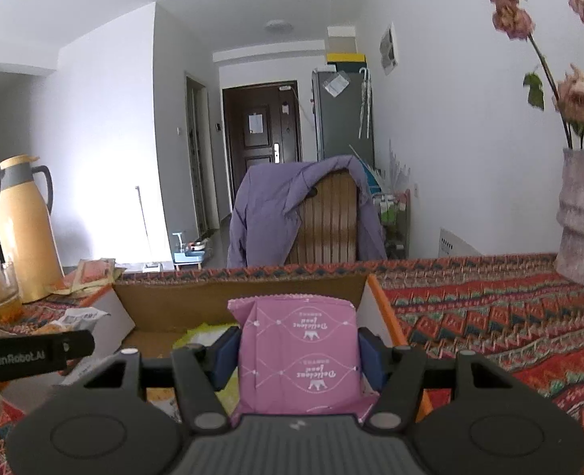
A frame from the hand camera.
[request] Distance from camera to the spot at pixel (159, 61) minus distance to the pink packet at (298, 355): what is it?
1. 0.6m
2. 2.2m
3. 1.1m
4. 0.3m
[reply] 2.
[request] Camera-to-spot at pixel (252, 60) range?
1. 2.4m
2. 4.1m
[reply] 2.
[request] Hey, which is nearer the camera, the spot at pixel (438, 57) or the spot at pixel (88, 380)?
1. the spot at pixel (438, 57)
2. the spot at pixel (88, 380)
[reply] 2.
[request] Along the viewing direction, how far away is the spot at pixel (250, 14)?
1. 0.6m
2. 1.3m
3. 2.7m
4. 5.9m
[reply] 3.
